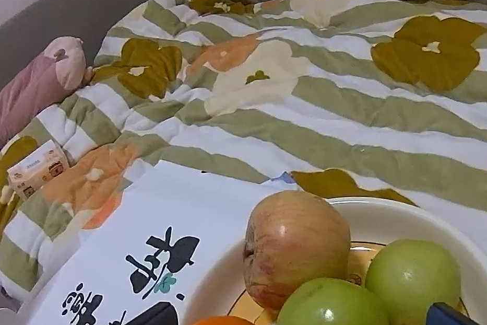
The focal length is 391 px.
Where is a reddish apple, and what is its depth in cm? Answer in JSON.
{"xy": [298, 251], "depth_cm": 20.7}
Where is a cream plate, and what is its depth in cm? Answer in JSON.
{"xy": [475, 253], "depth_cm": 21.5}
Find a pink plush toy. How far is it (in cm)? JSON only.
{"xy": [36, 90], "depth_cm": 87.7}
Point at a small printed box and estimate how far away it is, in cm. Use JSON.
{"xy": [36, 169], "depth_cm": 77.1}
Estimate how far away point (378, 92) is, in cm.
73.3
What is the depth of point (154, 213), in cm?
36.9
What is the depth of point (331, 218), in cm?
22.2
